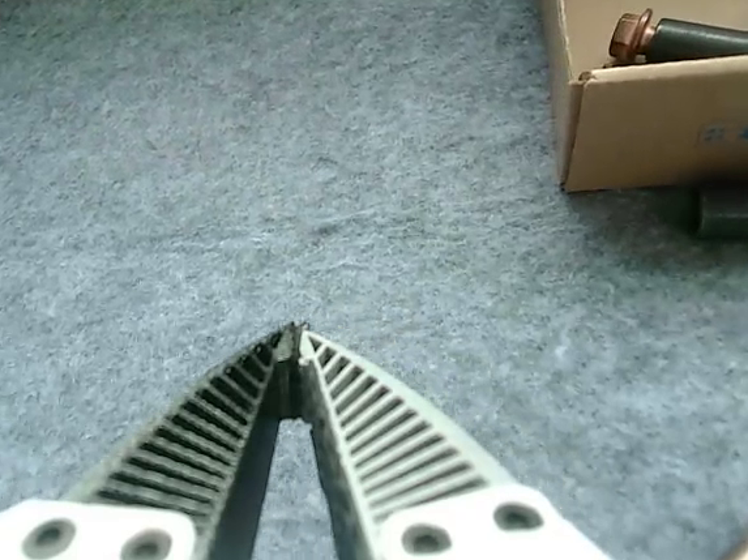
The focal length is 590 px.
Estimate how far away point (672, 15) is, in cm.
22.5
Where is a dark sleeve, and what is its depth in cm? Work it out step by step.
Position in the image: (722, 210)
Opposite edges: (721, 186), (721, 236)
Size in the image = 236 - 186 = 50 px
Actual size ≈ 1.5 cm
Distance = focal length * actual size / size in the image = 590 * 1.5 / 50 = 17.7 cm
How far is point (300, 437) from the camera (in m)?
0.18
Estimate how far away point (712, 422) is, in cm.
15.5
